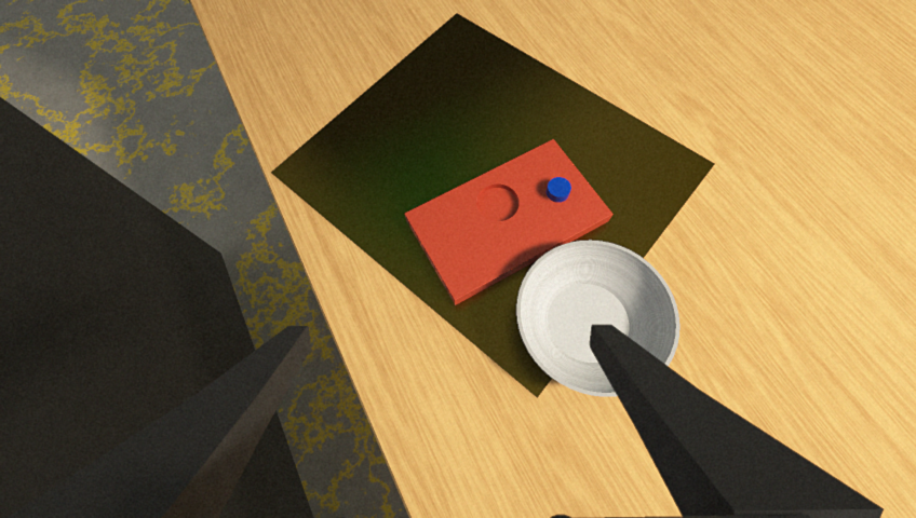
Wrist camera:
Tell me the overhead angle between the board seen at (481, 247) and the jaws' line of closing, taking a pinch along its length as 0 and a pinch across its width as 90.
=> 29°
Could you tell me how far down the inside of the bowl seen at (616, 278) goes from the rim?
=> 2.9 cm
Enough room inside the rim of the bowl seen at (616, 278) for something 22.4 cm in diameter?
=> No
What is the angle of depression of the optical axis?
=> 68°
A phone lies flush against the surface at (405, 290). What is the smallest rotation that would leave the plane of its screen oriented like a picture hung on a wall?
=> 84°
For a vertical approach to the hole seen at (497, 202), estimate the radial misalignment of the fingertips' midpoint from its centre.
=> 17.6 cm
